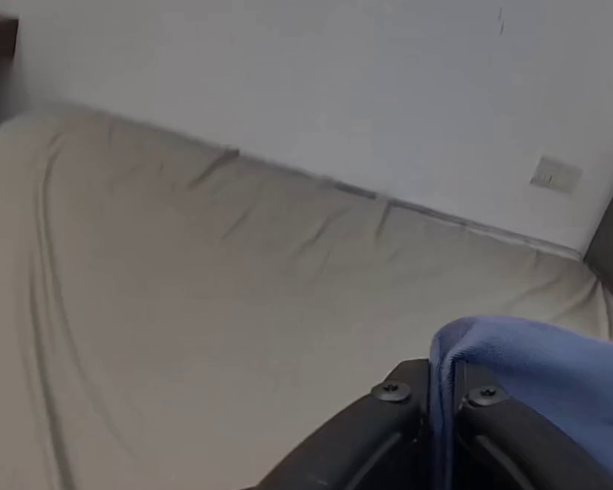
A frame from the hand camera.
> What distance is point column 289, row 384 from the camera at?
65.5 cm
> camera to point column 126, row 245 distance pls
83.5 cm
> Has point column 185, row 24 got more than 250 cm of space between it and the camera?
no
